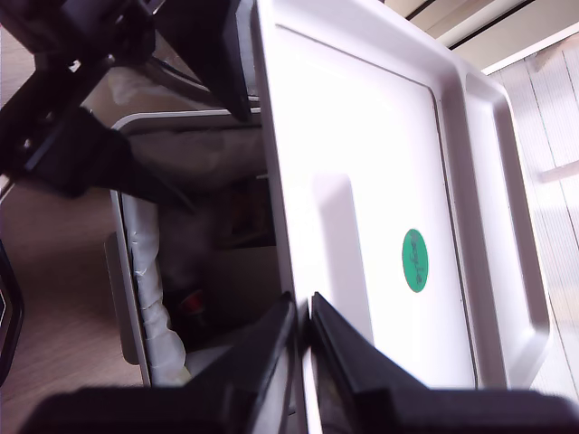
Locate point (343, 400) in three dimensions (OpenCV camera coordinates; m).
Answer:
(0.010, 0.037, 0.082)

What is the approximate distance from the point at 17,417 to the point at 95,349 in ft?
0.587

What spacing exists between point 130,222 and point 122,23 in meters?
0.147

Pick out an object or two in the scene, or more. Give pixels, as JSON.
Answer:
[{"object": "flat rectangular grey plastic lid", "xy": [362, 181]}]

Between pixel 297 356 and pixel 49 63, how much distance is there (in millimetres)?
147

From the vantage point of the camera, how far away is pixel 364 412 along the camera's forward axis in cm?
6.8

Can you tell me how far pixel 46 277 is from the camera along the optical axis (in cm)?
83.2

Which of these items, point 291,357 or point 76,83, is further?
point 76,83

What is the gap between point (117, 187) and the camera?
18.5cm

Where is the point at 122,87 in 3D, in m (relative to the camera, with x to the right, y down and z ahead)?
(-0.139, -0.105, 0.333)

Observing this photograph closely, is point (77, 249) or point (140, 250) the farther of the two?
point (77, 249)

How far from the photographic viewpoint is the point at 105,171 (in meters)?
0.174

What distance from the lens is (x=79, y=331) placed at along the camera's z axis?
0.854 metres

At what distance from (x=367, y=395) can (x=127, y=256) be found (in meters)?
0.243

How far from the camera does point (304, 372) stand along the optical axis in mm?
122

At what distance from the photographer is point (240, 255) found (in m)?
0.524

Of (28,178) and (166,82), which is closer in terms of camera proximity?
(28,178)

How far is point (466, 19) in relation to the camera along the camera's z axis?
1.631 feet
